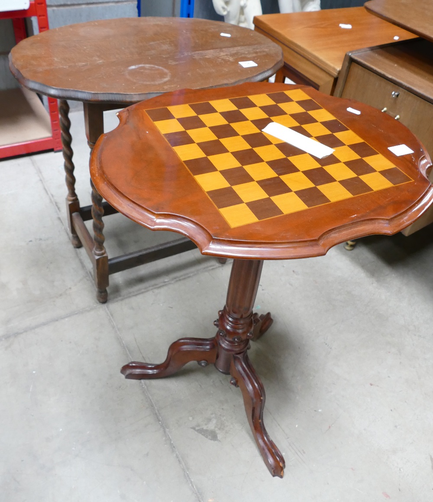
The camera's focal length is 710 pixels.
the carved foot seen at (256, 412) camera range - 1.765 m
